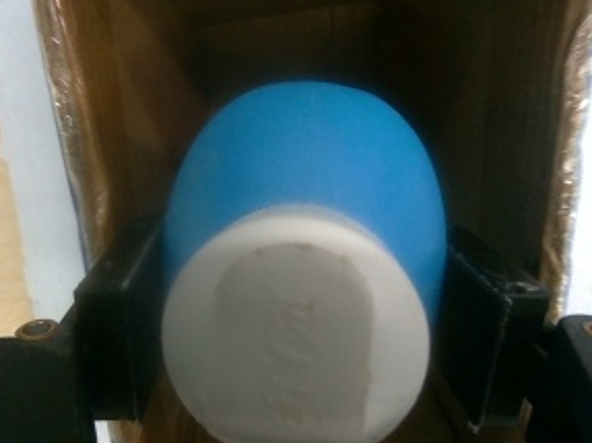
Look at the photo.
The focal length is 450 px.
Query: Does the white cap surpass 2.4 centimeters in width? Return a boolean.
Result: True
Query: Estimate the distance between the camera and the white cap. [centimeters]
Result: 6.8 centimeters.
